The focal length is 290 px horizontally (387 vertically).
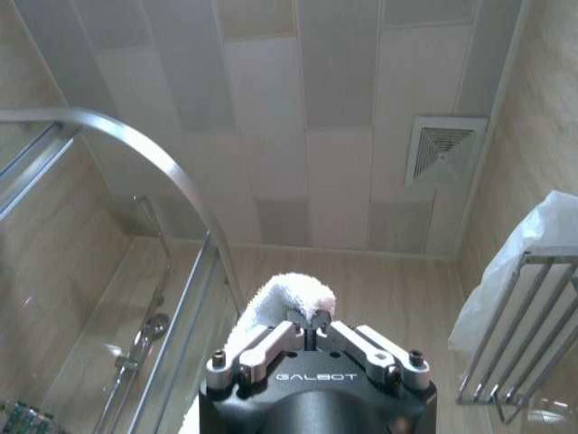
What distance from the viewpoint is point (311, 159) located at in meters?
1.43

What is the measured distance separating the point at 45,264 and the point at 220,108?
1002mm

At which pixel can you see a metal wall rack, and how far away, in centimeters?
(519, 334), 74.4 centimeters

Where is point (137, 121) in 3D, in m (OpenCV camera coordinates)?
(-0.783, -0.377, 1.472)

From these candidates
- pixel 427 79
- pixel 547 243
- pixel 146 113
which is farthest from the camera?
pixel 146 113

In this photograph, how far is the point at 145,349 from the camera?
144.4 centimetres

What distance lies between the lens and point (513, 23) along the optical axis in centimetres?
100.7

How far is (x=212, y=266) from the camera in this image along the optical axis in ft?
4.14

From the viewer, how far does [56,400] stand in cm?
134.8

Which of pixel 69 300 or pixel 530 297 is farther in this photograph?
pixel 69 300

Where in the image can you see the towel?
(284, 303)

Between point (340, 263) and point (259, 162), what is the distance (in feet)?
2.04

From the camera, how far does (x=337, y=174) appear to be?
4.769ft

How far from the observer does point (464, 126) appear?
1220 mm

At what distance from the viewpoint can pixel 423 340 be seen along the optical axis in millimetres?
1366

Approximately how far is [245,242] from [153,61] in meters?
0.88

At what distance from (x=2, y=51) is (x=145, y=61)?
0.58 metres

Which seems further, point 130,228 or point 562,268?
point 130,228

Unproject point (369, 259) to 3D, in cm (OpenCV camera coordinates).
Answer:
(43.2, 16.2, 166.1)
